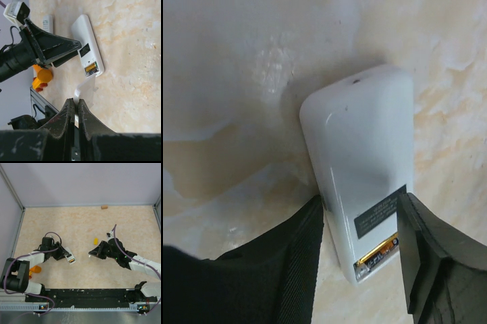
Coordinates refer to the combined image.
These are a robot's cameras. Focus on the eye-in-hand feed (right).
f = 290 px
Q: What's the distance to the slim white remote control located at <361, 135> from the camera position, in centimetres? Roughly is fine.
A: about 12 centimetres
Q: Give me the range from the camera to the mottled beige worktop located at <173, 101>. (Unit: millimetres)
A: about 98 millimetres
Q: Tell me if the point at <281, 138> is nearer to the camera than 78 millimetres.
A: no
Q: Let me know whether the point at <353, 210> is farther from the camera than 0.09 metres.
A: yes
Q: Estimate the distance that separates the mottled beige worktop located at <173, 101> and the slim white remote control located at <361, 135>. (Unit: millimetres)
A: about 68 millimetres
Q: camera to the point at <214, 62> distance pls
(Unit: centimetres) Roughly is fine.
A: about 10 centimetres
